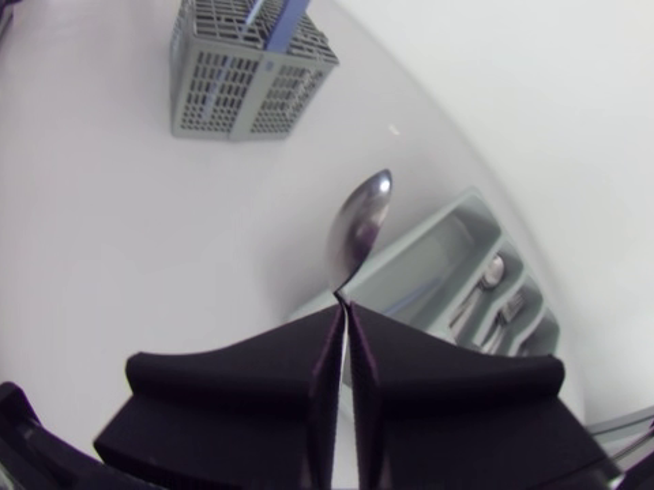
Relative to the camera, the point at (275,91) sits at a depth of 27.0 cm.
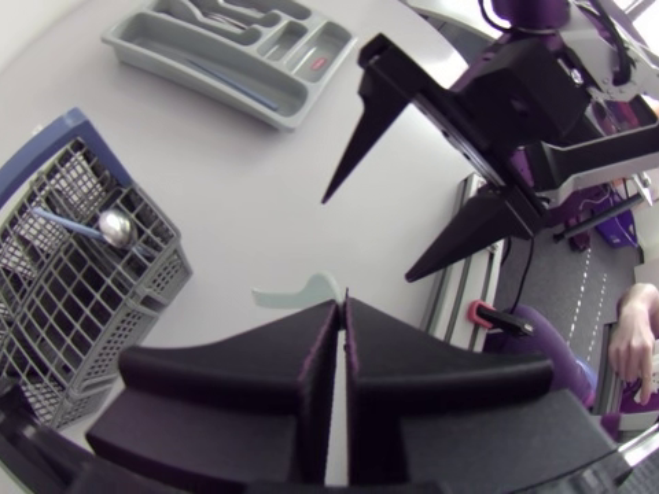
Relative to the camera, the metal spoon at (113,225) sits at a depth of 17.5 cm.
